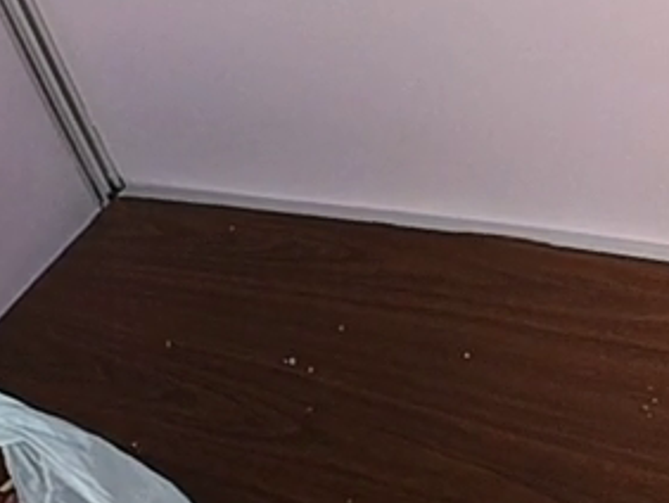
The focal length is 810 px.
The camera's distance to pixel (629, 409) comes out to 51 cm.
Pixel (497, 122) has a depth from the camera of 64 cm.
Between pixel (74, 179) and pixel (660, 345), the one closer to the camera is pixel (660, 345).
The actual distance between pixel (497, 122) and pixel (304, 48) is close to 18 cm.
The estimated depth of pixel (311, 188) from the camera is 80 cm.
The Euclidean distance from pixel (311, 188) to pixel (629, 409) measures 40 cm.
The difference in camera distance, pixel (304, 48) minus pixel (335, 423), is 12 cm.
